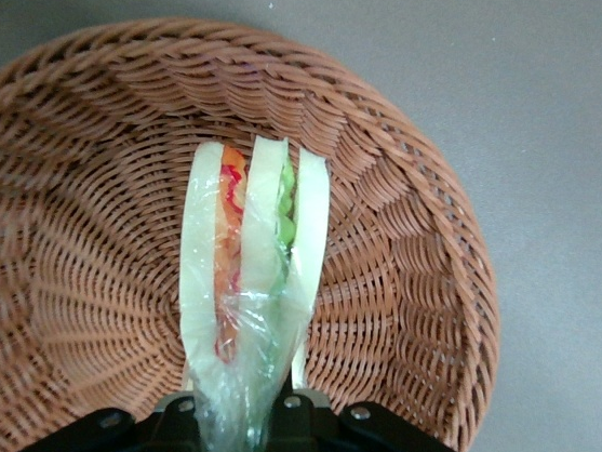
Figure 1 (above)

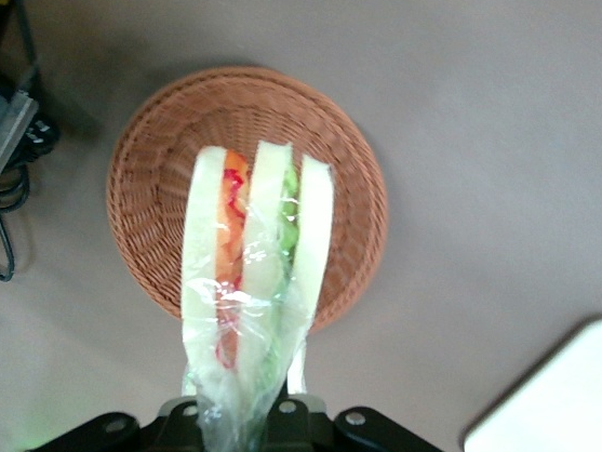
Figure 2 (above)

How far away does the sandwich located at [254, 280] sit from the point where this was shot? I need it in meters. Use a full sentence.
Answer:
The distance between the lens and the sandwich located at [254, 280] is 0.130 m.
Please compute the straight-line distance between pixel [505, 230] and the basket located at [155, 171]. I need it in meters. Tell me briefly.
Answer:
Straight-line distance, pixel [505, 230] to the basket located at [155, 171]: 0.395 m.
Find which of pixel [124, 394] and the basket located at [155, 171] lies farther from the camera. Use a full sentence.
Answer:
Checking pixel [124, 394] against the basket located at [155, 171], the farther from the camera turns out to be pixel [124, 394].
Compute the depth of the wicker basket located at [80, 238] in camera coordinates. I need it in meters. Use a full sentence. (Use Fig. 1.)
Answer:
The estimated depth of the wicker basket located at [80, 238] from the camera is 0.237 m.
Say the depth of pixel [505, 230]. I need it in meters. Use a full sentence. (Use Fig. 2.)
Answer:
Pixel [505, 230] has a depth from the camera of 0.461 m.
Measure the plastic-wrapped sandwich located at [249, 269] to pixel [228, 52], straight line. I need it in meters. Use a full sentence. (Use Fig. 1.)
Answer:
A string stretched from the plastic-wrapped sandwich located at [249, 269] to pixel [228, 52] would measure 0.089 m.
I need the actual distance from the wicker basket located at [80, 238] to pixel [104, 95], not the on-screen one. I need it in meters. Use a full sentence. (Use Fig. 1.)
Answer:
The distance from the wicker basket located at [80, 238] to pixel [104, 95] is 0.085 m.
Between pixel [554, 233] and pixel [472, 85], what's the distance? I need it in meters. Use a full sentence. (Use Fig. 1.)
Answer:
Pixel [554, 233] and pixel [472, 85] sit about 0.095 m from each other.
